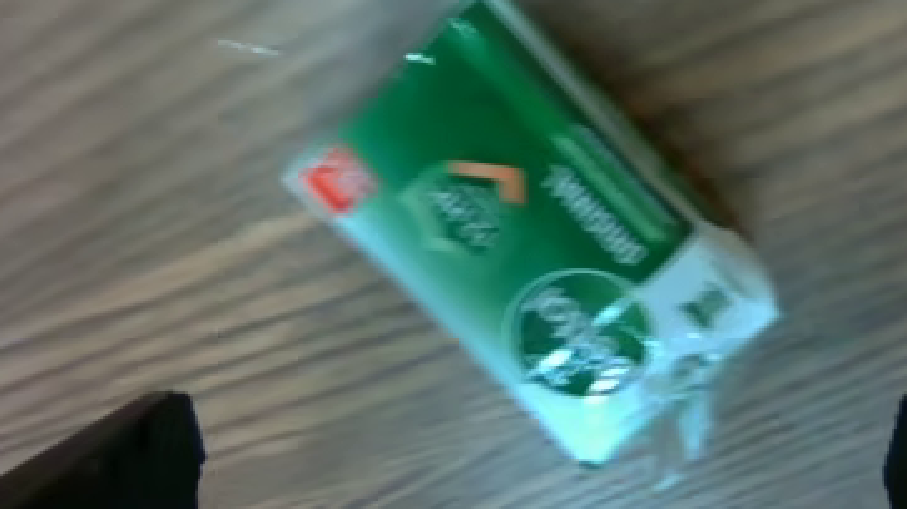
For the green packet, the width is 5.4 cm.
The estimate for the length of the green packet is 8.6 cm.
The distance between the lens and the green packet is 15.3 cm.
